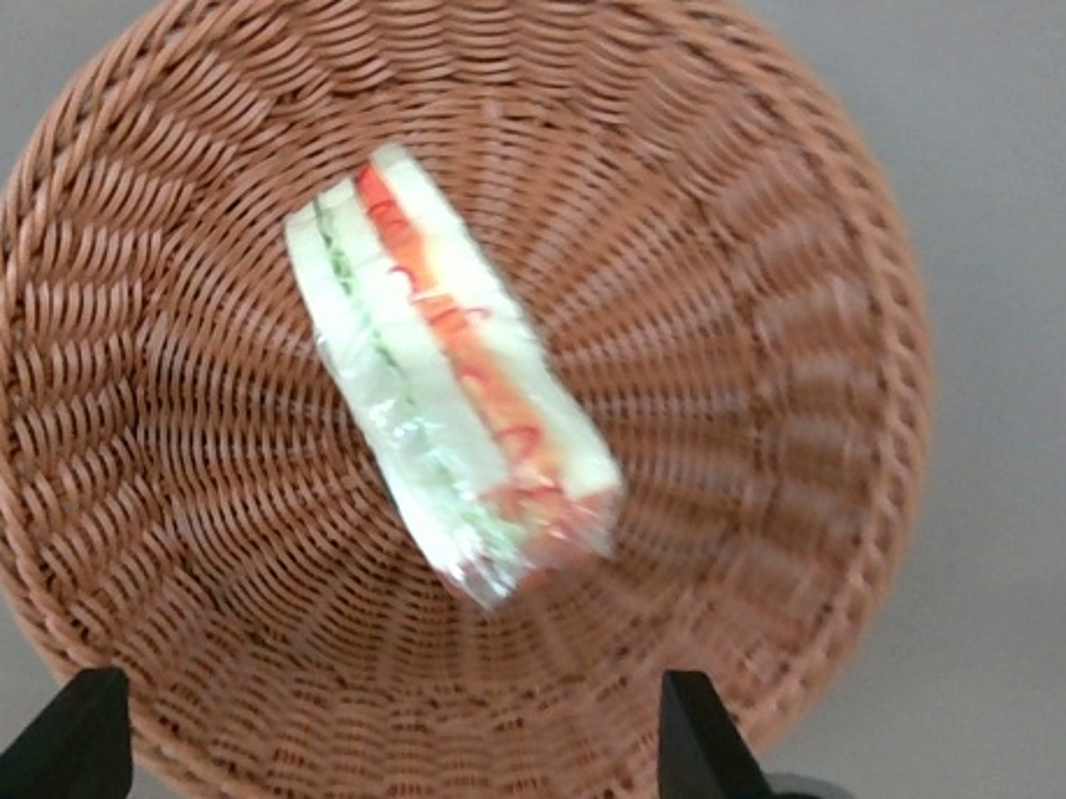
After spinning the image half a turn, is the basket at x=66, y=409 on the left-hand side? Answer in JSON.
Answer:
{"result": "no"}
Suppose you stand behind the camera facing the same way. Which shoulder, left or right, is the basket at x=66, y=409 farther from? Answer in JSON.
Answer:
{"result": "right"}
